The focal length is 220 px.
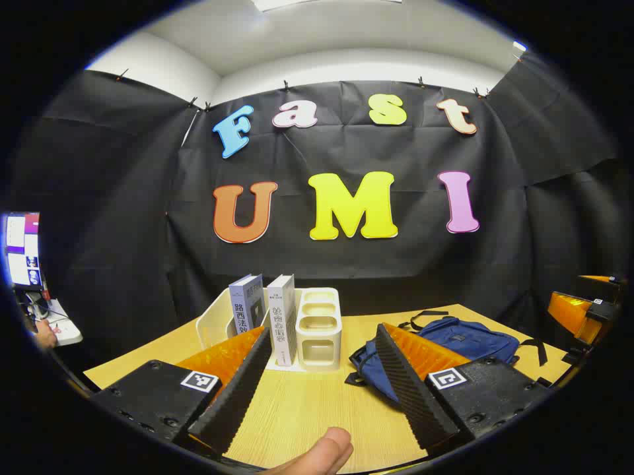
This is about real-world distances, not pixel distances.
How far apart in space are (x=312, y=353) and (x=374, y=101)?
1154 millimetres

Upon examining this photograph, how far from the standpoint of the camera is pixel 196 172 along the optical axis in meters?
0.86

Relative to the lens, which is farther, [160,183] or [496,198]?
[160,183]

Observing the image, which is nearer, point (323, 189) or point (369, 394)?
point (369, 394)

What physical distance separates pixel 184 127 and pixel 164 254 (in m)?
0.82

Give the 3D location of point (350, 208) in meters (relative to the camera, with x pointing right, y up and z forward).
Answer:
(0.128, 0.126, 0.791)

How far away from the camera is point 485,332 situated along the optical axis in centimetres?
31.8

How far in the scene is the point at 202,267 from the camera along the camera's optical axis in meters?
0.82

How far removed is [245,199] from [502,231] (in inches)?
42.49

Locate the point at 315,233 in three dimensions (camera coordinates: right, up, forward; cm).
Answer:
(-0.6, 1.9, 79.7)

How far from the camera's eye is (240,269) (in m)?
0.81

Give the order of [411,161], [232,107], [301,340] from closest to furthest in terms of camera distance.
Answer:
1. [301,340]
2. [411,161]
3. [232,107]

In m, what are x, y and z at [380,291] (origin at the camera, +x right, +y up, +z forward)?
(0.243, -0.238, 0.749)

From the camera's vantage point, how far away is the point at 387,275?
0.74 meters

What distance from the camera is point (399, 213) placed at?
75.9cm

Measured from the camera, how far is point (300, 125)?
83.9 centimetres

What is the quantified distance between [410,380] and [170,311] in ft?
3.62

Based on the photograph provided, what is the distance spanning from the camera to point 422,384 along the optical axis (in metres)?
0.06

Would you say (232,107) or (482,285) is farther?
(232,107)

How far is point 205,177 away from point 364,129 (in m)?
0.78

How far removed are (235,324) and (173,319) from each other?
2.283 feet

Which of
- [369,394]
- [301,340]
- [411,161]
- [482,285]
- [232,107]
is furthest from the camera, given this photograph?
[232,107]

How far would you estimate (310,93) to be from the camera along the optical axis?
0.85m
